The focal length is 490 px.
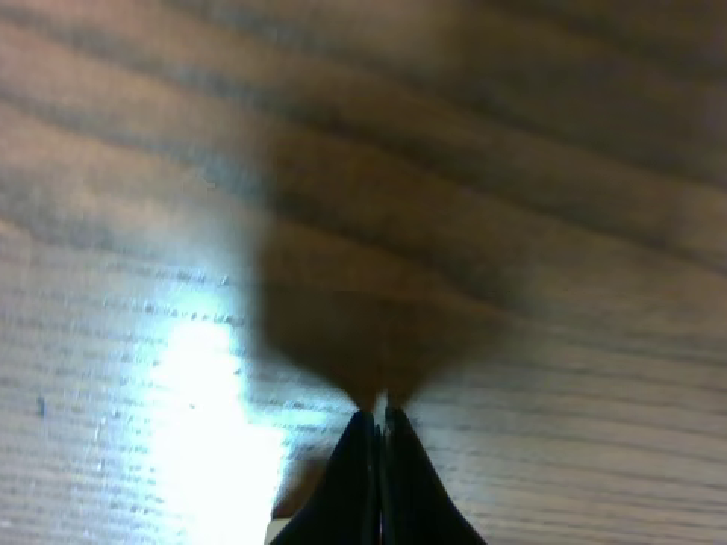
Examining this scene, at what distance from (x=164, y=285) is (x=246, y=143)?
0.107ft

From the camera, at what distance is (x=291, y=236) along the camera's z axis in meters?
0.095

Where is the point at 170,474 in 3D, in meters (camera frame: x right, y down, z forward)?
(-0.042, 0.044, 0.108)

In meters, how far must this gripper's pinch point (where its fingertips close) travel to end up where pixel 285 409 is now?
0.021

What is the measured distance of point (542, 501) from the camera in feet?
0.367

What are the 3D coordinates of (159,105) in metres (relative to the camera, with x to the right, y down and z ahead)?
(-0.037, -0.030, 0.089)

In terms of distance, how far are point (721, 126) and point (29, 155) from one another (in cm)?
13.0

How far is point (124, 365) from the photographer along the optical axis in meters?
0.102

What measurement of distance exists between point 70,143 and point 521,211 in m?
0.086

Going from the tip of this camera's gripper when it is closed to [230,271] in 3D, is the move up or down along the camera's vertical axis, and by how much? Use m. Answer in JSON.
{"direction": "up", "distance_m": 0.035}

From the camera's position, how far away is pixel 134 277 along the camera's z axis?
0.318 feet

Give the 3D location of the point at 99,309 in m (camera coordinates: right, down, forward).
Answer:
(-0.053, 0.007, 0.098)

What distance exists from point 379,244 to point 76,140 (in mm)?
59

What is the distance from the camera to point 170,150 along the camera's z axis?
9.1cm

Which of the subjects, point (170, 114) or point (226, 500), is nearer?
point (170, 114)

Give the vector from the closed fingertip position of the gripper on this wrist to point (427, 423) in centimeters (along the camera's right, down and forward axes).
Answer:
(1.3, -0.2, 1.1)

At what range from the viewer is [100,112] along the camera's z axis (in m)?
0.089

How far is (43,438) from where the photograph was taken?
10.6 cm

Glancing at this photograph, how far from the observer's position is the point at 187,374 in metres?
0.102

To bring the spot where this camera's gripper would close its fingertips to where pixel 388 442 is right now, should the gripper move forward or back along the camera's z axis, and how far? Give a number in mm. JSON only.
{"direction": "back", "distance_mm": 17}

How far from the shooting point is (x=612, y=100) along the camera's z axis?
0.294ft

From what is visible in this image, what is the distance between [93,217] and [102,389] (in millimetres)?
36

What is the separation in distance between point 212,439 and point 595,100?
0.103 m

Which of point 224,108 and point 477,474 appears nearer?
point 224,108
